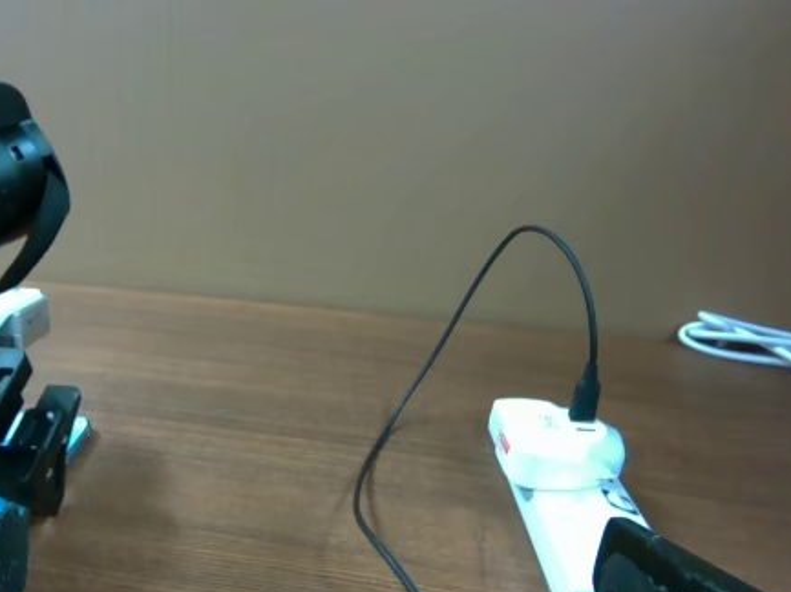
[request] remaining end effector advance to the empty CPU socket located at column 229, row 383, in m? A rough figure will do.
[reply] No empty CPU socket in view, so I can't say.
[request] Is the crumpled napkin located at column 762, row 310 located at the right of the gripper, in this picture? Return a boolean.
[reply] I can't tell, because I don't see any crumpled napkin.
